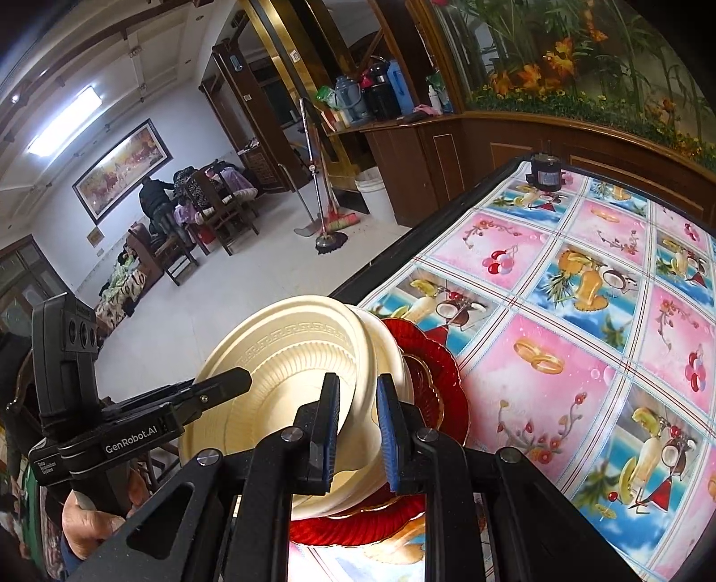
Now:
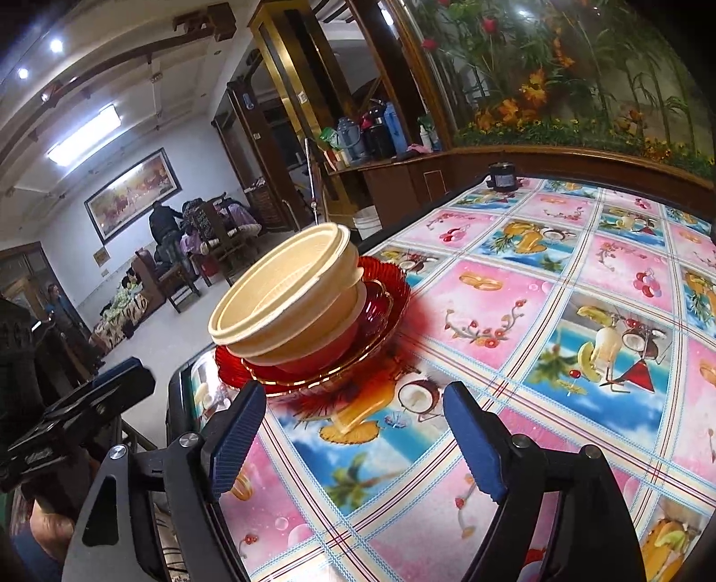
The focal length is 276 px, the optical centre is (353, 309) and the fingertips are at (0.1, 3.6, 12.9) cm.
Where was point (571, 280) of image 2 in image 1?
[632, 364]
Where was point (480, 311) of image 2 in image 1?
[537, 407]
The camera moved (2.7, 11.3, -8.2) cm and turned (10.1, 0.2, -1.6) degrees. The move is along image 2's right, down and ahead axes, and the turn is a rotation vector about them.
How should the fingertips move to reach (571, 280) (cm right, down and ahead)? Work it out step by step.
Match in image 1: (632, 364)
Lens distortion: too large to triangulate
Estimated depth ≈ 22.1 cm
Right of the camera ≈ 22.9 cm
Down from the camera ≈ -3.1 cm
Offset = (right, down, depth) − fingertips = (22.9, -3.1, 22.1) − (0.1, 3.6, 12.9) = (22.8, -6.7, 9.2) cm
Between the fingers? no
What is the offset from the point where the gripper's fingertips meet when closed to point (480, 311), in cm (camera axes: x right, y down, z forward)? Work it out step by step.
Match in image 1: (537, 407)
Lens distortion: too large to triangulate
Estimated depth ≈ 24.3 cm
Right of the camera ≈ 12.1 cm
Down from the camera ≈ 0.2 cm
Offset = (right, down, depth) − fingertips = (12.1, 0.2, 24.3) − (0.1, 3.6, 12.9) = (12.0, -3.4, 11.4) cm
Between the fingers? no
